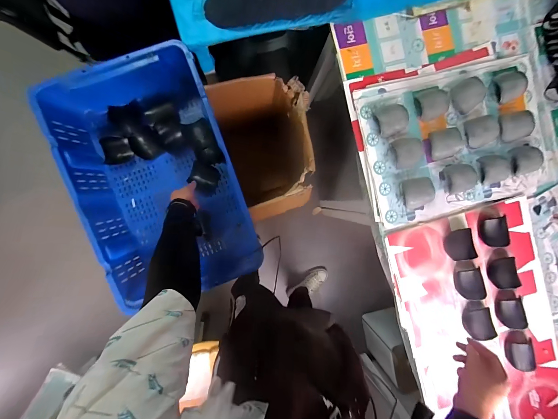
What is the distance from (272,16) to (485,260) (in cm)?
95.0

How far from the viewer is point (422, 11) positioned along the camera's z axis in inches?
29.84

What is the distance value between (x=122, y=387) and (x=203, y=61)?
34.50 inches

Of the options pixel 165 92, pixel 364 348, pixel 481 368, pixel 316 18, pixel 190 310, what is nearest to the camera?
pixel 190 310

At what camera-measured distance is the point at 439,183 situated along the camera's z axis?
74.8 centimetres

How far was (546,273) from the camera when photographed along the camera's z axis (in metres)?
0.817

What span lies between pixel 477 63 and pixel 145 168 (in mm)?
1111

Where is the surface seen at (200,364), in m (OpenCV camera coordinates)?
(-0.317, 0.624, 1.007)

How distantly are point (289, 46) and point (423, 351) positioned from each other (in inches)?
58.49

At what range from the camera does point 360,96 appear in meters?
0.733

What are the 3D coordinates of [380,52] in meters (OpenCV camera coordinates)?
(0.304, -0.471, 0.750)

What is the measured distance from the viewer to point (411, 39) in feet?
2.463

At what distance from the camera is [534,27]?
31.71 inches

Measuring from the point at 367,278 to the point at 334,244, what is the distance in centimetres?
27.8

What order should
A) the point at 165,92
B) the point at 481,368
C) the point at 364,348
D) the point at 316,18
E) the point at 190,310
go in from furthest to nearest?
the point at 364,348 → the point at 165,92 → the point at 316,18 → the point at 481,368 → the point at 190,310

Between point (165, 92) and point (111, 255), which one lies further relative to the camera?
point (165, 92)

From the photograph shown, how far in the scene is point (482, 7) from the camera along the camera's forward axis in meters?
0.785

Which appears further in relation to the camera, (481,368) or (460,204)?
(460,204)

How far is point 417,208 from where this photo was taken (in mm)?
741

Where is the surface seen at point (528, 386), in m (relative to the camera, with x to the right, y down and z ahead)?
(0.847, 0.599, 0.849)

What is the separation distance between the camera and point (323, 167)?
4.781ft

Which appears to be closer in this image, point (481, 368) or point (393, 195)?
point (481, 368)

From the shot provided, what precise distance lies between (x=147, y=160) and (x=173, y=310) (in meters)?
0.650
